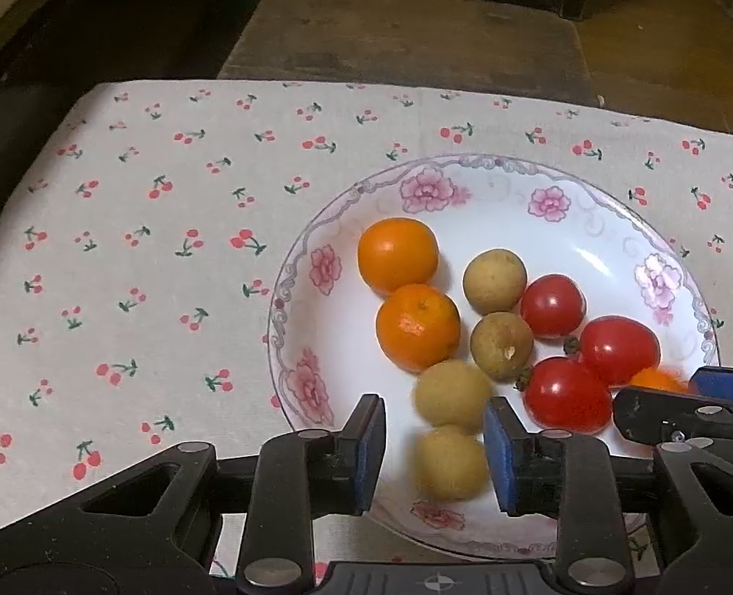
In this picture, how far from the camera is point (126, 486), in centimeters? Digits only.
8.6
Is the longan seen at (451, 463) or point (111, 16) the nearer one?
longan seen at (451, 463)
distance camera point (515, 9)
Give it in centimeters. Digits only.
42.6
Which of point (457, 366) and point (390, 32) is at the front, depth-wise?
point (457, 366)
Tell which is farther away: point (534, 84) or point (162, 560).
point (534, 84)
